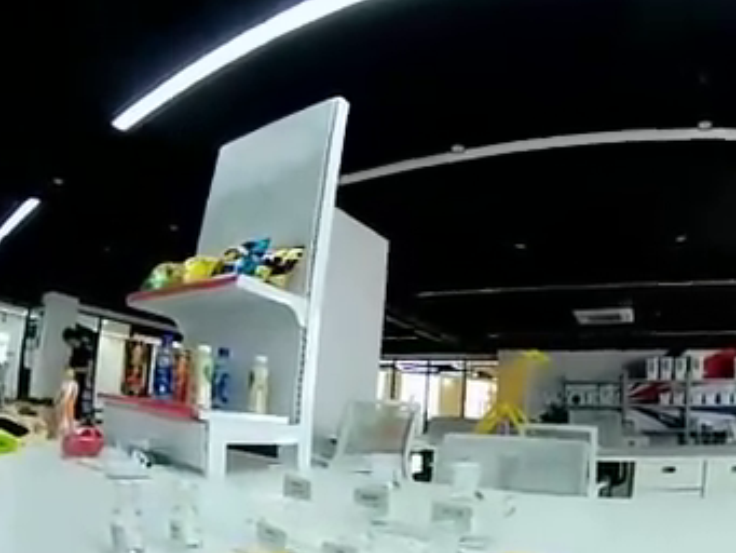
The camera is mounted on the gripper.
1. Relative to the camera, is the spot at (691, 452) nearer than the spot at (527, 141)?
Yes
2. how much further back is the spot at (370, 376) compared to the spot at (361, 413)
5.7 ft
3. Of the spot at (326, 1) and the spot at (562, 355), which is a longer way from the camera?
The spot at (562, 355)
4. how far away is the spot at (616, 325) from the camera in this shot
16.5 ft
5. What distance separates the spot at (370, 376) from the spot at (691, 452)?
8.9 ft
